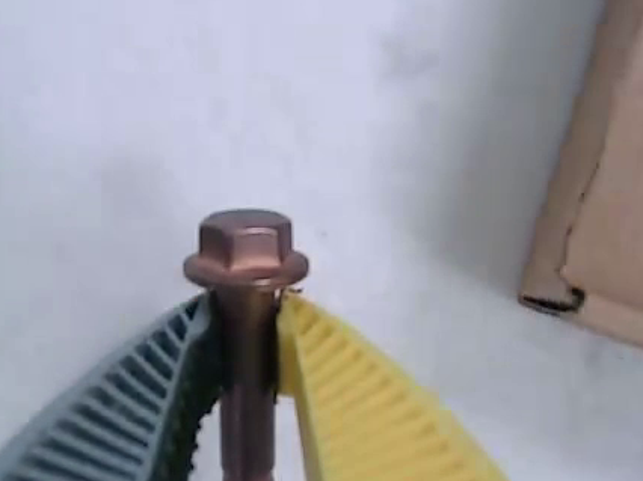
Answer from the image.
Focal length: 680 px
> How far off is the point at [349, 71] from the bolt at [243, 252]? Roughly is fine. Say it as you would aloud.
seven centimetres
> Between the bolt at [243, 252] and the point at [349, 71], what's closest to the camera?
the bolt at [243, 252]
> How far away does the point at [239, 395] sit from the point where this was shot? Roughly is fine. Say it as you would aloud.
thirteen centimetres
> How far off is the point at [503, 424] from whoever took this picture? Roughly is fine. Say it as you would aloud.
sixteen centimetres
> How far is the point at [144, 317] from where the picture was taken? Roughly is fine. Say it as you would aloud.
eighteen centimetres
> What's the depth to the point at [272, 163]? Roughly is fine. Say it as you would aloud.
seventeen centimetres
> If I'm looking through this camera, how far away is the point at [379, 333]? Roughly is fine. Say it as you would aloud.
seventeen centimetres
